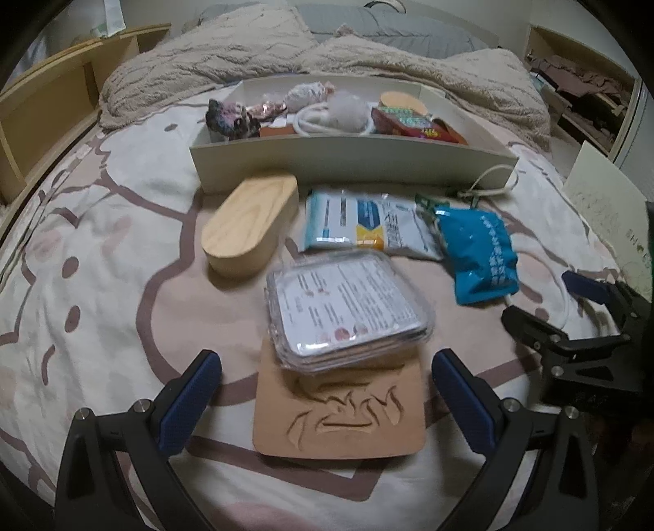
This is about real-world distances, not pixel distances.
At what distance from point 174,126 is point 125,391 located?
1.167ft

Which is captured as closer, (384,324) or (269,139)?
(384,324)

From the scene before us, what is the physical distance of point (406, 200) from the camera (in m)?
0.193

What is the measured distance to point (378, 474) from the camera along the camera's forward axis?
8.8 cm

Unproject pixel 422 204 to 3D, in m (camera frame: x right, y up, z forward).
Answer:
(0.077, 0.060, 0.183)

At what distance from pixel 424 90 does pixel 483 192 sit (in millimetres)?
262

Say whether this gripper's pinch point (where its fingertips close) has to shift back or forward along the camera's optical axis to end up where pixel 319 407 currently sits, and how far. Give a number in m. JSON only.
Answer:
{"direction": "back", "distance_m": 0.028}

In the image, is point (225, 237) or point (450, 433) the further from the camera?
point (225, 237)

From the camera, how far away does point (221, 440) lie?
9.5 cm

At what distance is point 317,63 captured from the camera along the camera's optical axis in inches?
18.78

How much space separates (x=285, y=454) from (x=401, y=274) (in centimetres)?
11.2

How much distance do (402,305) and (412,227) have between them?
0.073 meters

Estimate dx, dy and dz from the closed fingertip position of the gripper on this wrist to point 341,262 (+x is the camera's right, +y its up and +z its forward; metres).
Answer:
(0.009, 0.045, 0.014)

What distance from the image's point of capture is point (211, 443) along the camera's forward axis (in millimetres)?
94

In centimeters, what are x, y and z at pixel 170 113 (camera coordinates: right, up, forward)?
(-27.4, 29.5, 30.8)

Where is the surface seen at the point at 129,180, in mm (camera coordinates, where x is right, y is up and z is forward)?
(-208, 107, 193)

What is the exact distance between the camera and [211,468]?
0.086m

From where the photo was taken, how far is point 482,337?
127 millimetres

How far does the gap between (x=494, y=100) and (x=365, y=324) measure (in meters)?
0.584

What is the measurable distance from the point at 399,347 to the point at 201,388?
8.9 cm

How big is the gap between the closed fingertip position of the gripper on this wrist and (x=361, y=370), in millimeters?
26

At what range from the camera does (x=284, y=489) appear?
0.085m

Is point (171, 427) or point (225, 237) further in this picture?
point (225, 237)

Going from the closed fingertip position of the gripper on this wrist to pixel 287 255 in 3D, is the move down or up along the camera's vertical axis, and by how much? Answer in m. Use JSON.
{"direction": "up", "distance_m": 0.050}

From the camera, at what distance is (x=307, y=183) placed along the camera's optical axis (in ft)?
0.644

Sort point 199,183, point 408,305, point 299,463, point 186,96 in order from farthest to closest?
point 186,96
point 199,183
point 408,305
point 299,463

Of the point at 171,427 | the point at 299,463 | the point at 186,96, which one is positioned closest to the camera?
the point at 171,427
